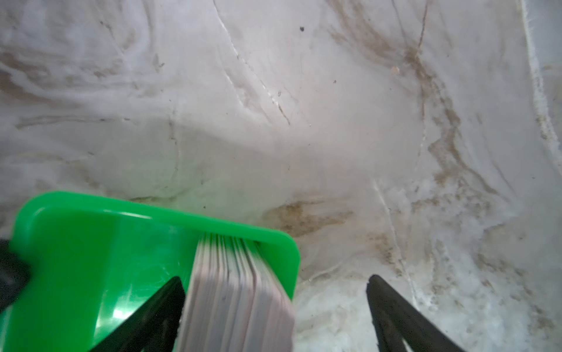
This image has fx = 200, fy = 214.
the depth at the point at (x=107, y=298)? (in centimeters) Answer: 10.5 centimeters, roughly.
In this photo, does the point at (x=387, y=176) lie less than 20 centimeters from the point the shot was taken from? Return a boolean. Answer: True
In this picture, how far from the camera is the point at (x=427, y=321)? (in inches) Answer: It's roughly 2.6 inches from the lens.
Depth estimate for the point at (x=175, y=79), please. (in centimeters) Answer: About 11.1 centimeters from the camera.
